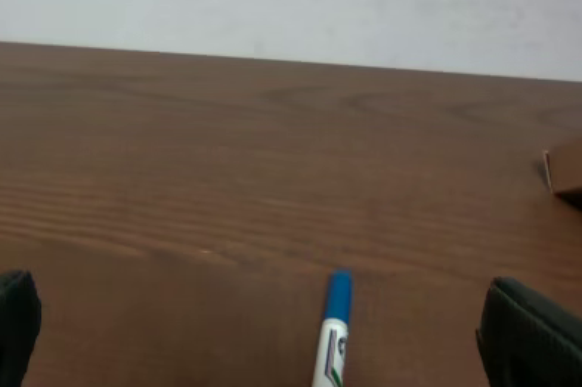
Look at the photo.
Question: Please report the distance between the fingertips and the blue cap seen at (340,281). I need it in cm. A rough figure will do. Number only.
Answer: 23

Question: How far would the fingers have to move in a straight line to touch the blue marker seen at (334,328)? I need it in cm. A rough figure will do. Number only.
Answer: 19

